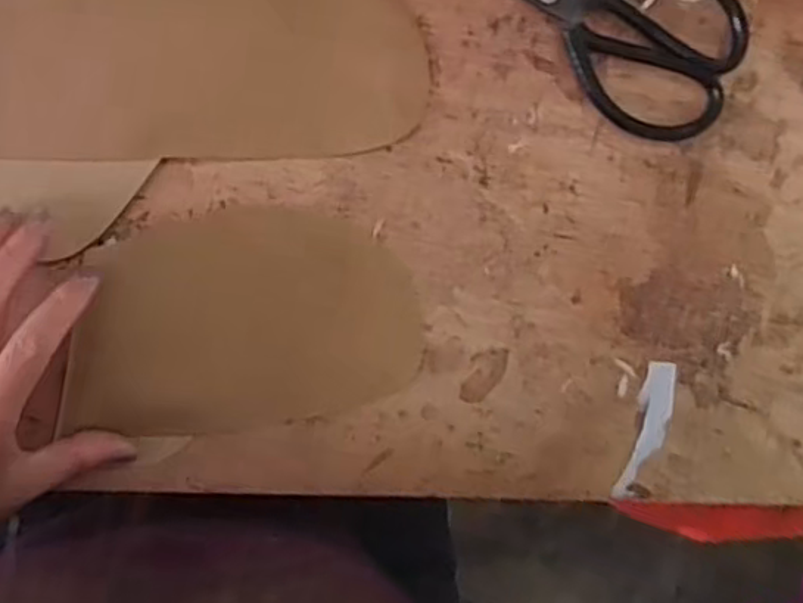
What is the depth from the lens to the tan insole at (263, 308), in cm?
42.4
